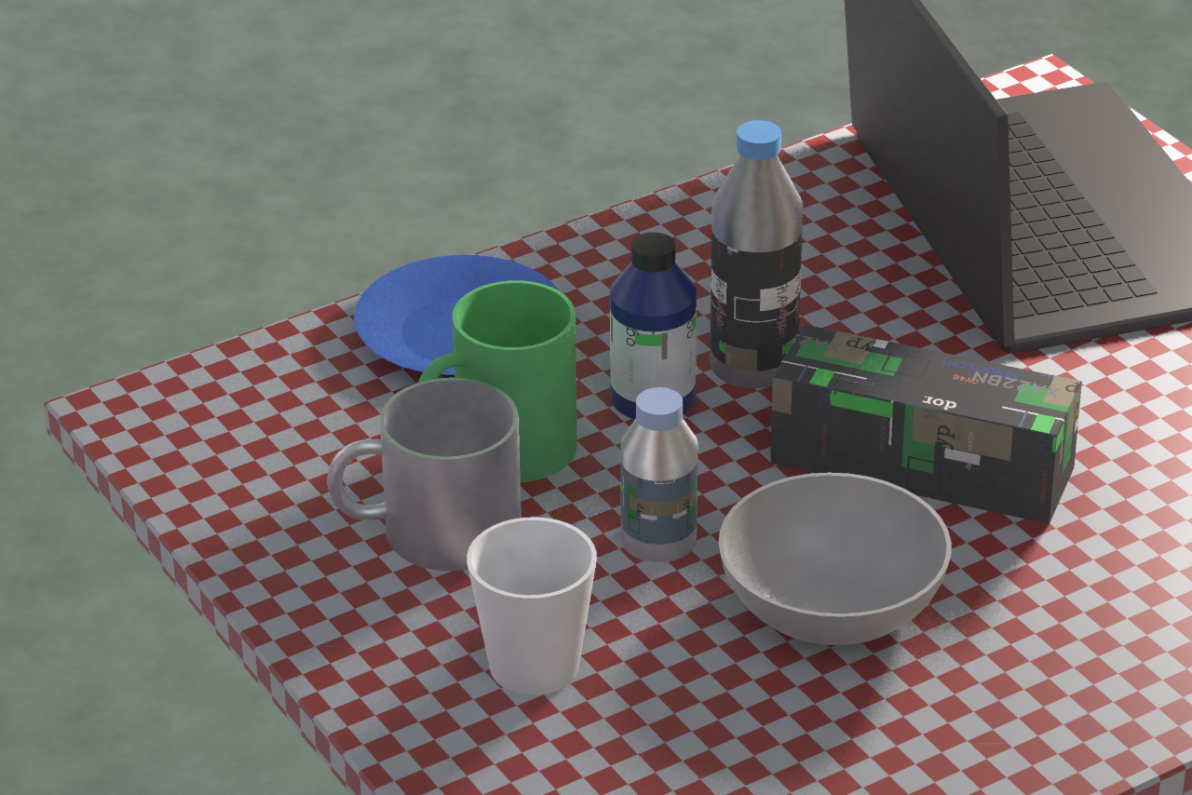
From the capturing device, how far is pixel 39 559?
3.348 metres

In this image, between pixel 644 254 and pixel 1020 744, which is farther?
pixel 644 254

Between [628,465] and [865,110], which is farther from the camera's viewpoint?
[865,110]

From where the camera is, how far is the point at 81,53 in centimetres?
413.8

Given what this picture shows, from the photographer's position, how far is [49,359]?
362.2 cm

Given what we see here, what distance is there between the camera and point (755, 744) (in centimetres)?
211.8

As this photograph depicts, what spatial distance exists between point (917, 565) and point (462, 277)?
0.465 metres

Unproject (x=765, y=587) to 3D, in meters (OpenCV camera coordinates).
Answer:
(0.109, 0.123, 2.227)

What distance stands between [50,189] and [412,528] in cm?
174.8

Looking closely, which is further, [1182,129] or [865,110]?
[1182,129]

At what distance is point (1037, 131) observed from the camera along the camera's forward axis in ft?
8.769

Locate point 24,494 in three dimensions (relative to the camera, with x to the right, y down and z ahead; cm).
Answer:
(-56.8, 9.7, 343.3)

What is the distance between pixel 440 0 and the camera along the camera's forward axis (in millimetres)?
4235

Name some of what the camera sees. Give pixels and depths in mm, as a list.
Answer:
- laptop (1064, 180): 2614 mm

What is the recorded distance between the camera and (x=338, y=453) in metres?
2.240

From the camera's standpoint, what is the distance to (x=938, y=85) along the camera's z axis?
244.0cm

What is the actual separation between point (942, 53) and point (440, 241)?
1.451 m

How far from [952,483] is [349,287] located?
59.92 inches
